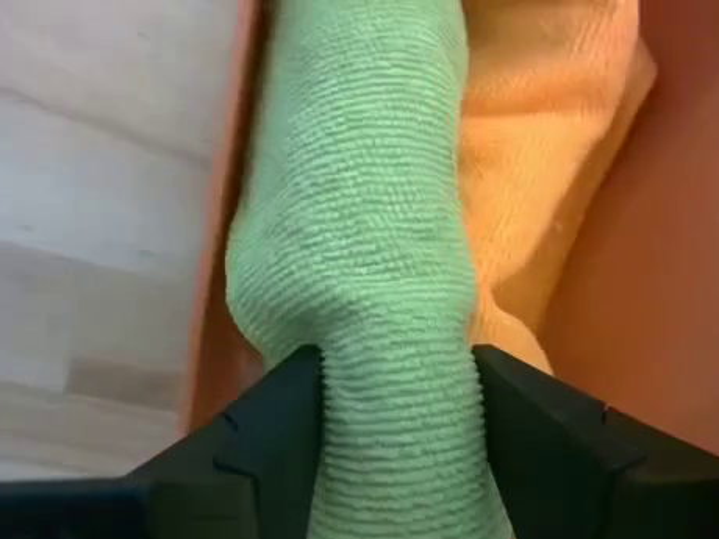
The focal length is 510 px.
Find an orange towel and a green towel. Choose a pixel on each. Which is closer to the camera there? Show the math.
Orange towel: pixel (561, 67), depth: about 14.8 cm
Green towel: pixel (350, 271), depth: about 9.6 cm
Compare the depths: 9.6 < 14.8
Closer: green towel
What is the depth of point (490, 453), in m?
0.095
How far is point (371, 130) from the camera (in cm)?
10.3
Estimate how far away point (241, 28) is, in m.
0.163
